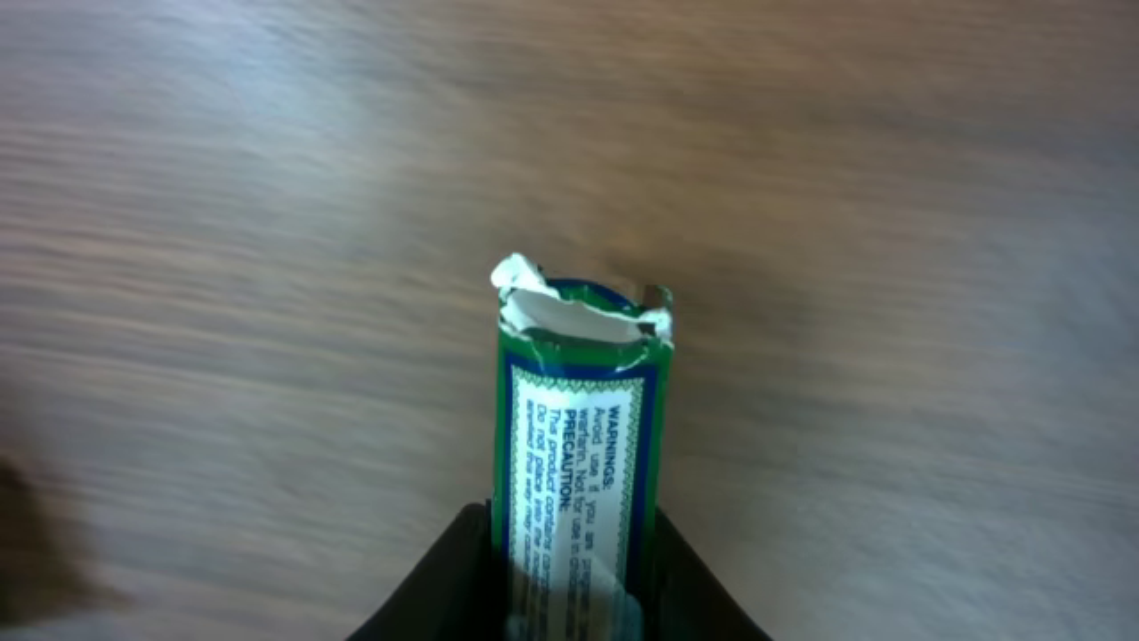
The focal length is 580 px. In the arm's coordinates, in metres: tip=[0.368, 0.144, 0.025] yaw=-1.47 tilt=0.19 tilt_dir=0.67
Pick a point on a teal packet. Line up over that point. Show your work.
Teal packet: pixel (582, 339)
Spot straight below the gripper: (562, 530)
Gap right in the picture ~ 0.004 m
Gap up in the picture ~ 0.039 m
Picture right, in the arm's axes = (cos(yaw), sin(yaw)) = (cos(-1.47), sin(-1.47)) = (0.101, -0.995)
Picture up, in the arm's axes = (-sin(yaw), cos(yaw)) = (0.995, 0.101)
Move = gap right * picture right + gap up * picture up = 0.004 * (0.101, -0.995) + 0.039 * (0.995, 0.101) = (0.039, 0.000) m
New position = tip + move = (0.368, 0.144) + (0.039, 0.000) = (0.407, 0.144) m
Distance to move = sqrt(0.039**2 + 0.000**2) = 0.039 m
Lined up before moving (within 0.02 m)? 0.039 >= 0.02, so no
